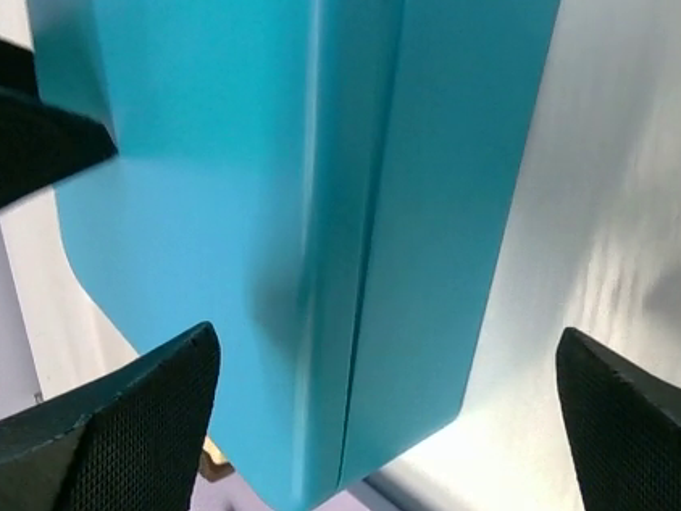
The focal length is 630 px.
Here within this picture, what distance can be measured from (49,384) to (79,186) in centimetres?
57.8

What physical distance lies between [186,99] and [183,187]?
0.081 ft

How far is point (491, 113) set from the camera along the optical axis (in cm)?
14.5

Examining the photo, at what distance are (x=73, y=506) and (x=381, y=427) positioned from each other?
0.10 meters

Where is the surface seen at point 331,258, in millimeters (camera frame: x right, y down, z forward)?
(-2, 1, 133)

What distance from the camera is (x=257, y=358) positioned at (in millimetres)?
162

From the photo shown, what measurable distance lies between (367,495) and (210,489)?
18.5 centimetres

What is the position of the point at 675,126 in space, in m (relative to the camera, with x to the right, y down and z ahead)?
(0.072, -0.028, 0.130)

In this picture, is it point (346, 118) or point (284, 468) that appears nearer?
point (346, 118)

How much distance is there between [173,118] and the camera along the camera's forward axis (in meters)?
0.16

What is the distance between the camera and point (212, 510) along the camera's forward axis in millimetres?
416

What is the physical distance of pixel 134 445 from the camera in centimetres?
10.4

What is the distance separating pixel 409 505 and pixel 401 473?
0.01m

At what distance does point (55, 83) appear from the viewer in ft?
0.75

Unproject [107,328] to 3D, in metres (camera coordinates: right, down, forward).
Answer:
(-0.179, 0.056, 0.503)

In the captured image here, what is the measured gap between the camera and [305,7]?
111mm

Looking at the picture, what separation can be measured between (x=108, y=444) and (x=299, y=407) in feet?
0.20

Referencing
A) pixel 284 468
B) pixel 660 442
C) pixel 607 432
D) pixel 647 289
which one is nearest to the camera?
pixel 660 442

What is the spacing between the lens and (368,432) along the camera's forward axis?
0.17 meters

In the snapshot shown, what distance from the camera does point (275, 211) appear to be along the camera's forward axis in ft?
0.45

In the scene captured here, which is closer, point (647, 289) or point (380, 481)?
point (647, 289)

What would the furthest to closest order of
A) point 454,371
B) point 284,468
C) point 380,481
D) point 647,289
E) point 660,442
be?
point 380,481 → point 454,371 → point 284,468 → point 647,289 → point 660,442
